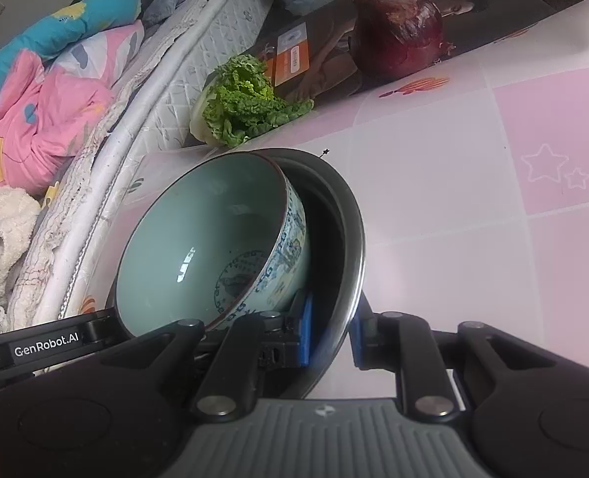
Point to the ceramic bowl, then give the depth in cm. (211,230), 20 centimetres
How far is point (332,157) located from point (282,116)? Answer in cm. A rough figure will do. 15
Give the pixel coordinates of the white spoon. not in frame
